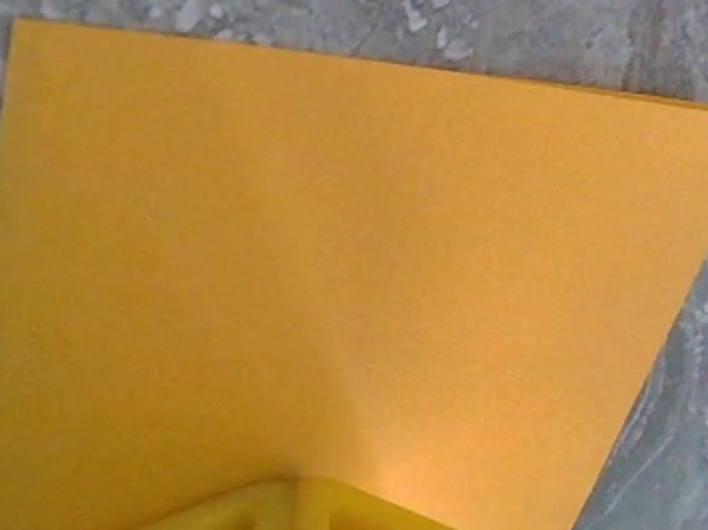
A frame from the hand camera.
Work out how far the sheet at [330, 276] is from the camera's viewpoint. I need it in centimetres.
approximately 8.0 cm
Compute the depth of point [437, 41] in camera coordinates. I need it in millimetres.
approximately 77 mm
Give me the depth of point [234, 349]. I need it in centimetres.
approximately 7.7 cm
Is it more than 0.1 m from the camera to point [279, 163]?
no
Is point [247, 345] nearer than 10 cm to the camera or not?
yes
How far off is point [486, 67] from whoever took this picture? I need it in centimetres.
approximately 8.2 cm
